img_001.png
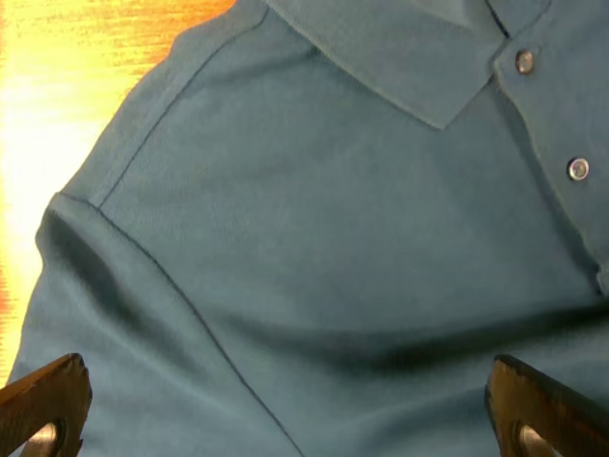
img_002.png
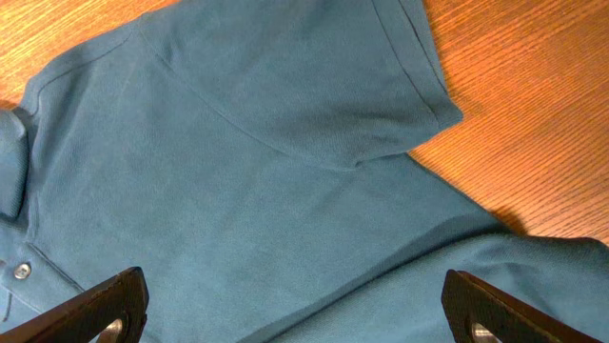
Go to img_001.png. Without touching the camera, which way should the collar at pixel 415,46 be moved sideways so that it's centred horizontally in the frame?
left
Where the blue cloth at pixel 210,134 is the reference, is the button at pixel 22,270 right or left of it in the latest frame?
left
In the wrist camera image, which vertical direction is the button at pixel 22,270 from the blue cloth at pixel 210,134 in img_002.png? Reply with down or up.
down
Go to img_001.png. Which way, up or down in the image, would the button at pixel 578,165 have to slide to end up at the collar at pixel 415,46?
up
